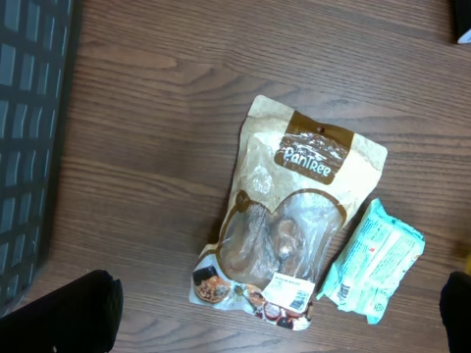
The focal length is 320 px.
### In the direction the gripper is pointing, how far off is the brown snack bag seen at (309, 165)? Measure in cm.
approx. 23.8 centimeters

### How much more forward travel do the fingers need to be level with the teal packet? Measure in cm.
approx. 19.9 centimeters

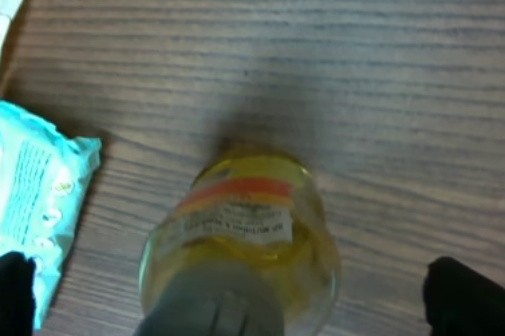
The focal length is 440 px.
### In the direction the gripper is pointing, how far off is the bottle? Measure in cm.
approx. 0.5 centimeters

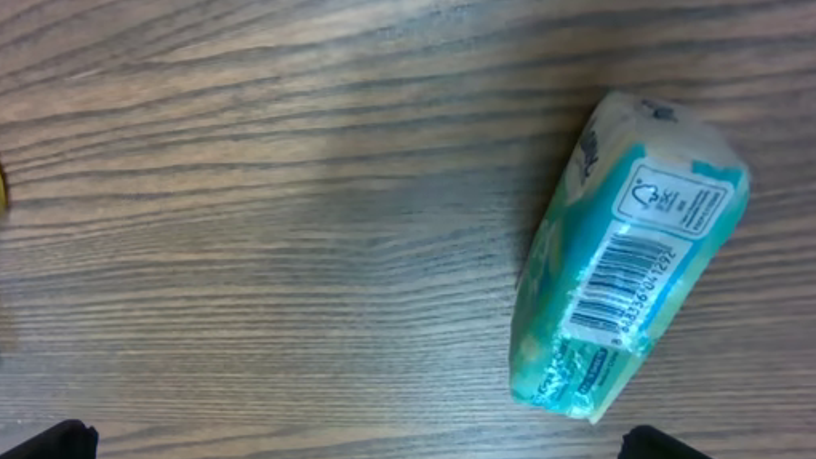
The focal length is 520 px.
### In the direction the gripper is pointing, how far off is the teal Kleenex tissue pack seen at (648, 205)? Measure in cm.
approx. 2.5 centimeters

